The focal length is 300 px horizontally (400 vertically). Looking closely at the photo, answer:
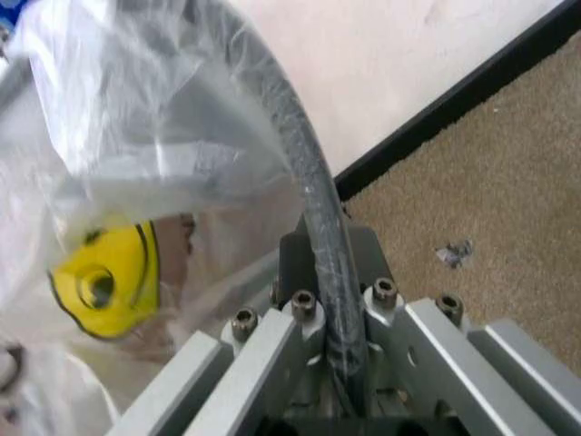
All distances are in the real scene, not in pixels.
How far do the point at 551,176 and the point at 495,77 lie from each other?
13.2 cm

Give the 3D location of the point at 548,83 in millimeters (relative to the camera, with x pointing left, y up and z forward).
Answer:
(-362, 144, 401)

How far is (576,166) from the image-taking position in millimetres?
352

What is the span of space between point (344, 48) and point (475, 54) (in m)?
0.193

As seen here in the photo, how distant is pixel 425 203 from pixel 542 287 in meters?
0.159

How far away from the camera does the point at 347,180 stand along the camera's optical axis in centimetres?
50.3

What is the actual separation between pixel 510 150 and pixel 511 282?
143mm

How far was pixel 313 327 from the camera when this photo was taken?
3.37 inches

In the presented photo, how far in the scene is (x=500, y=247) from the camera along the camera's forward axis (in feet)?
1.216

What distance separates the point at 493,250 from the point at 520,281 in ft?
0.130

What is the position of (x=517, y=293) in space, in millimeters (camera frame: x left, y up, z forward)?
(-273, -64, 344)

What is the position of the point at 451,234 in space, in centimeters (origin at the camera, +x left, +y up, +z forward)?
(-23.0, -1.4, 40.9)

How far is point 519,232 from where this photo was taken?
14.34 inches

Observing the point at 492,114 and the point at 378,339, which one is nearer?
the point at 378,339

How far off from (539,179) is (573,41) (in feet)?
0.540

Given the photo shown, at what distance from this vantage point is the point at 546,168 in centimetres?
37.0

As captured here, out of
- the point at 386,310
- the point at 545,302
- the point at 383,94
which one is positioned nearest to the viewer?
the point at 386,310

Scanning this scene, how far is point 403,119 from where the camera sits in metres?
0.452

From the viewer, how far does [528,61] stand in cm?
41.4

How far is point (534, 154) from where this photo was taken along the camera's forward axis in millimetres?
383

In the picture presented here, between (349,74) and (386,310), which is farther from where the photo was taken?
(349,74)

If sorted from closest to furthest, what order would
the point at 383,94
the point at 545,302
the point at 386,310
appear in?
the point at 386,310, the point at 545,302, the point at 383,94

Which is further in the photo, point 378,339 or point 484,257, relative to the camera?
point 484,257
